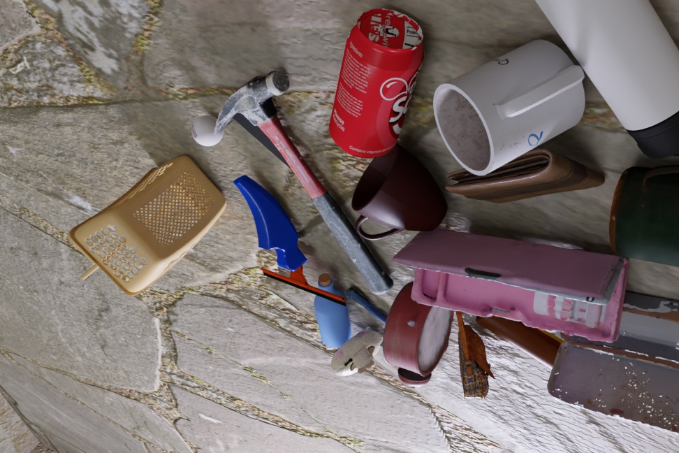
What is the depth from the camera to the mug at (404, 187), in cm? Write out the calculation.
Opposite edges: (351, 204), (447, 204)
Actual size parallel to the image plane ≈ 10.6 cm
Size in the image = 447 - 351 = 96 px
Focal length ≈ 640 px
Depth = focal length × actual size / size in the image = 640 × 10.6 / 96 = 70.7 cm
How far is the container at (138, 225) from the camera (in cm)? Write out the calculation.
Opposite edges: (81, 279), (213, 182)
Actual size parallel to the image plane ≈ 23.6 cm
Size in the image = √((213 - 81)² + (279 - 182)²) = 164 px
Depth = focal length × actual size / size in the image = 640 × 23.6 / 164 = 92.1 cm
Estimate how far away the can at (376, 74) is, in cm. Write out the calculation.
Opposite edges: (396, 11), (352, 155)
Actual size parallel to the image plane ≈ 15.0 cm
Size in the image = √((396 - 352)² + (155 - 11)²) = 151 px
Depth = focal length × actual size / size in the image = 640 × 15.0 / 151 = 63.6 cm
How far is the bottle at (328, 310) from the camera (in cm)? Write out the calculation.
Opposite edges: (323, 273), (337, 348)
Actual size parallel to the image plane ≈ 11.3 cm
Size in the image = √((337 - 323)² + (348 - 273)²) = 76 px
Depth = focal length × actual size / size in the image = 640 × 11.3 / 76 = 95.2 cm
